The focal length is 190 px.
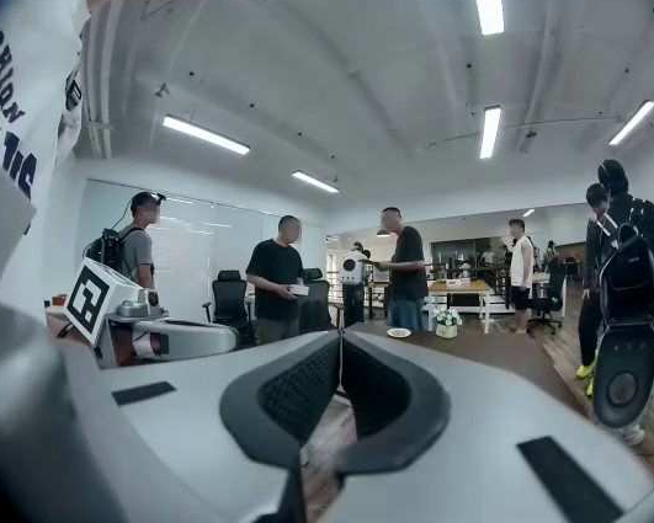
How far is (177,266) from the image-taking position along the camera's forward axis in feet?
9.283

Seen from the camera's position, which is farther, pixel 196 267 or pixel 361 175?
pixel 361 175

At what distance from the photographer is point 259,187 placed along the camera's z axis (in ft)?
13.012

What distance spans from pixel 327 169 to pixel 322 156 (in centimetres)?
45.1

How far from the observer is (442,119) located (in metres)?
2.359

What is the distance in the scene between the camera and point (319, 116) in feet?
8.786

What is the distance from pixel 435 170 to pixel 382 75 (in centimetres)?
261.1

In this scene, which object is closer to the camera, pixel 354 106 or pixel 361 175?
pixel 354 106

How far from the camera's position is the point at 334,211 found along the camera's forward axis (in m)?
5.498

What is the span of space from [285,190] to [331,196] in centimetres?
162.3

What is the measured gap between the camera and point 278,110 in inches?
98.47

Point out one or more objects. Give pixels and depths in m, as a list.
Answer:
- table [495,343]: 0.790 m

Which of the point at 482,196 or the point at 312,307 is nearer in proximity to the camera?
the point at 312,307

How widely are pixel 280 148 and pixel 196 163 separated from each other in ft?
5.577

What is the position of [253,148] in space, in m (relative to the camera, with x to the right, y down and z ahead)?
(-1.539, -2.245, 3.274)

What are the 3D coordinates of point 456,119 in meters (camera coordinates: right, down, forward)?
(2.228, -2.457, 2.256)

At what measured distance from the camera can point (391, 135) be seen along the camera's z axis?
10.021 feet

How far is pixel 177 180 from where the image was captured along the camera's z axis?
110.06 inches
